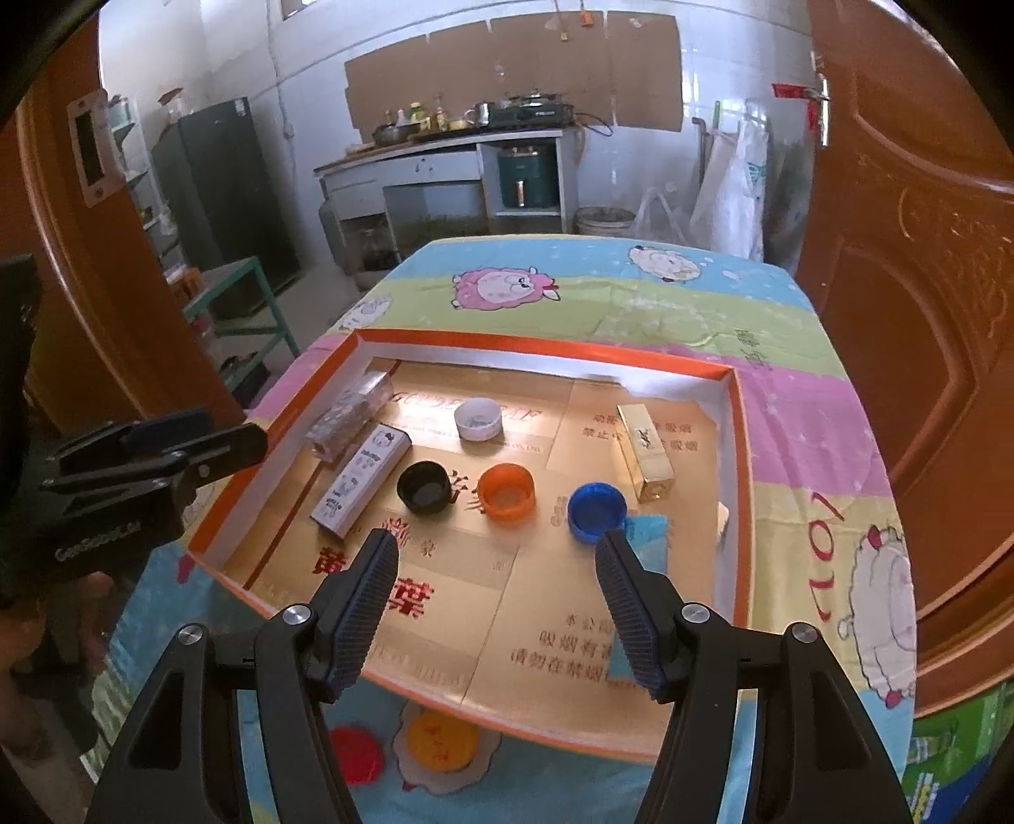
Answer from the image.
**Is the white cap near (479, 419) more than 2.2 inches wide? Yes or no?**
no

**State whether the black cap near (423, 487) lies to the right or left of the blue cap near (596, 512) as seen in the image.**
left

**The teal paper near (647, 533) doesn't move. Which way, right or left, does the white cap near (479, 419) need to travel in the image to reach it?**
right

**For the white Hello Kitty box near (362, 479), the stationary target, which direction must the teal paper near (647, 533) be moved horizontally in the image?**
left

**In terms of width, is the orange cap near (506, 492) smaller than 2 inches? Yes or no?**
yes

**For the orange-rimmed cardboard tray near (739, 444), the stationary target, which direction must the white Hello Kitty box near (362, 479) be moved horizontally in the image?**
right

